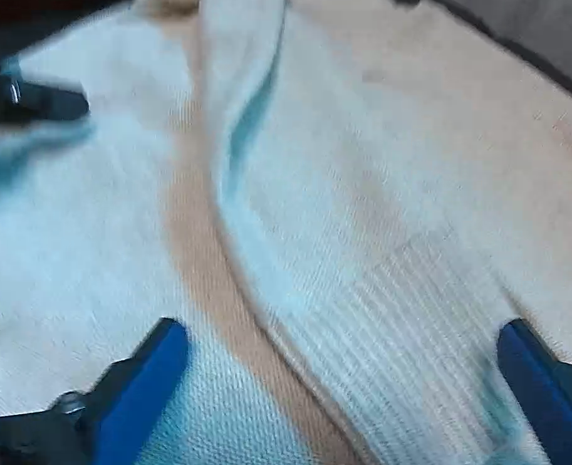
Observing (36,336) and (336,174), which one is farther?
(336,174)

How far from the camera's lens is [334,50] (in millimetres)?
226

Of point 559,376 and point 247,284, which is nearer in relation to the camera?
point 559,376

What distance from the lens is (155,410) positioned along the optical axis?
0.313 feet

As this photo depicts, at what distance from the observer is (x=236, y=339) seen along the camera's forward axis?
0.132m

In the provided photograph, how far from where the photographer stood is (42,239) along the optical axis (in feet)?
0.481

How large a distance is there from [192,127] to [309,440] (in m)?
0.148

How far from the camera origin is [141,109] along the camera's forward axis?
19.2 cm

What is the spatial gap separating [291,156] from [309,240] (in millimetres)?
43

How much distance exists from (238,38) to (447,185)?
13.7 cm

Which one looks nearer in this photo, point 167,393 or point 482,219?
point 167,393

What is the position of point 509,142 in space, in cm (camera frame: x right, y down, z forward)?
(13.0, -5.2, 19.6)

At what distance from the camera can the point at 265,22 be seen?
0.201 meters

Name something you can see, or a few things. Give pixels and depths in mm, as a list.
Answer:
- ribbed cuff (405, 396): 117 mm
- cream knitted sweater (374, 156): 174 mm

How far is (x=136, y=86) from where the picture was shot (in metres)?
0.201

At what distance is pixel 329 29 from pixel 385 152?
0.407 feet

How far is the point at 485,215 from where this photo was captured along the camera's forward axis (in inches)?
6.48

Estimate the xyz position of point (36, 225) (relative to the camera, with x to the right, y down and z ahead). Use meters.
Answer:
(-0.114, -0.001, 0.149)
